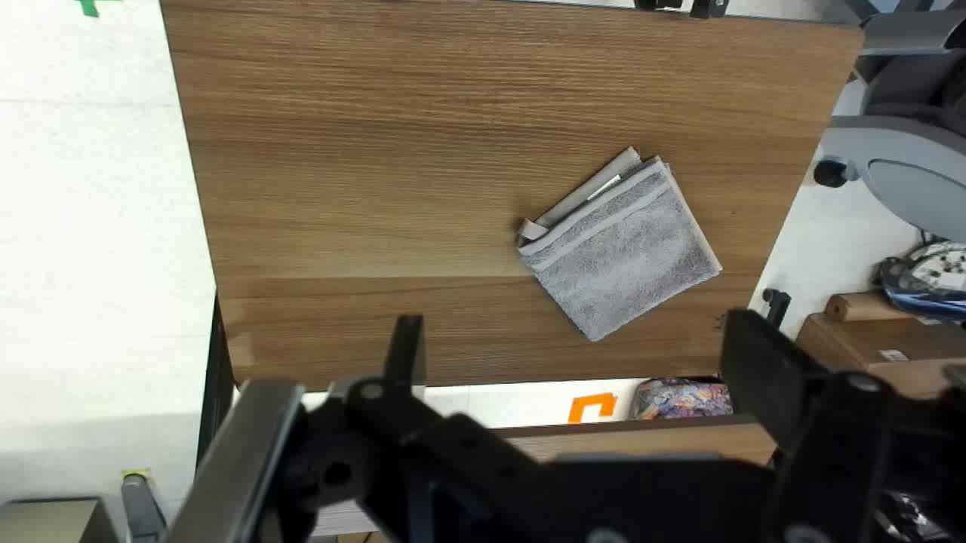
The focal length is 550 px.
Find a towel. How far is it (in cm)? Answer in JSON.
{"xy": [623, 249], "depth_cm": 61.2}
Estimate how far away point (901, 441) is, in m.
0.112
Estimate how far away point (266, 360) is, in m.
0.642
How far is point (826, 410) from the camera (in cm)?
10.1
